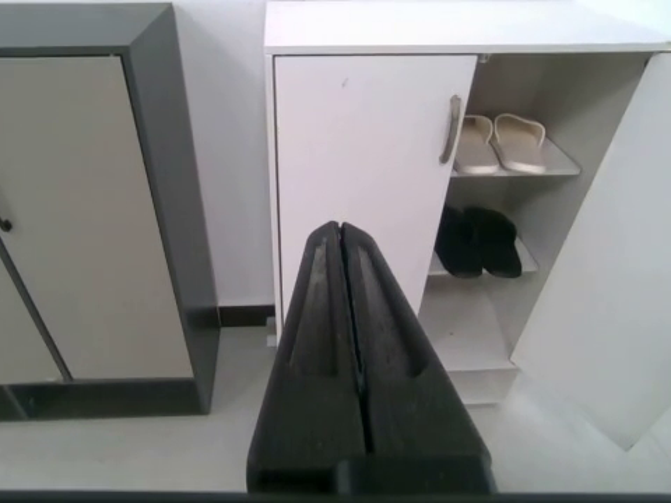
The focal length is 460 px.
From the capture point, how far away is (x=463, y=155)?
861mm

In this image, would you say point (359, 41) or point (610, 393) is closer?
point (359, 41)

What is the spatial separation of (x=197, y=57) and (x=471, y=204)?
2.359ft

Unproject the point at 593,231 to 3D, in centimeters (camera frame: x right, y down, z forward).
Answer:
(45.7, -3.6, 85.4)

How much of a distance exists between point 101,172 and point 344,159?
0.374 metres

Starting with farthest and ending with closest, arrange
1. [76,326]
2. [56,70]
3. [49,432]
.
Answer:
[49,432]
[76,326]
[56,70]

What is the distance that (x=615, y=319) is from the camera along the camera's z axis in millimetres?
871

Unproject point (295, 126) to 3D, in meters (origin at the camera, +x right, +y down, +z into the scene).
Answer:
(-0.060, -0.181, 0.669)

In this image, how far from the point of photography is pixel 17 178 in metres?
0.675

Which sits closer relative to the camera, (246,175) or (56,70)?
(56,70)

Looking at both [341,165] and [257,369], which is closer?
[341,165]

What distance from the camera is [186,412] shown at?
1.112 meters

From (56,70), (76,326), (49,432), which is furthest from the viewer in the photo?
(49,432)

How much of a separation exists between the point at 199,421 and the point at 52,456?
0.341m

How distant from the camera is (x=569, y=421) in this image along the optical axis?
1206 millimetres

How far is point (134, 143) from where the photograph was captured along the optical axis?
662 mm

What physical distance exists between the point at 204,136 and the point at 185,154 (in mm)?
111

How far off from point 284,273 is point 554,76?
661 mm

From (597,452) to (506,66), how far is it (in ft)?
3.051

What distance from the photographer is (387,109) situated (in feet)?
2.209

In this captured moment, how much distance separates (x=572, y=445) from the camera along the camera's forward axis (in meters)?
1.160

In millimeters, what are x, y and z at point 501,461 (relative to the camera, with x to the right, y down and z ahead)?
(387, 495, 1105)

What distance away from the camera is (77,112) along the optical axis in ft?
2.049
